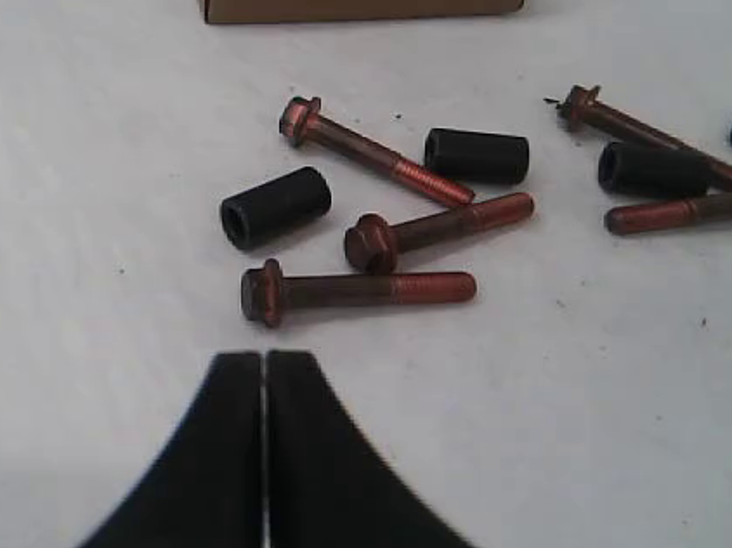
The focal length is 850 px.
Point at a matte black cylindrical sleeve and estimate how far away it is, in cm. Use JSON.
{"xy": [292, 202], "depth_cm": 27.4}
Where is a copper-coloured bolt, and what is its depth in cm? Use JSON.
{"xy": [304, 123], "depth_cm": 30.6}
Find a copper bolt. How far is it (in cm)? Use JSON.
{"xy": [581, 108], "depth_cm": 33.2}
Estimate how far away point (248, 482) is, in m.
0.087
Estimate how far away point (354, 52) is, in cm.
36.2
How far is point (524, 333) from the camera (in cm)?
26.3
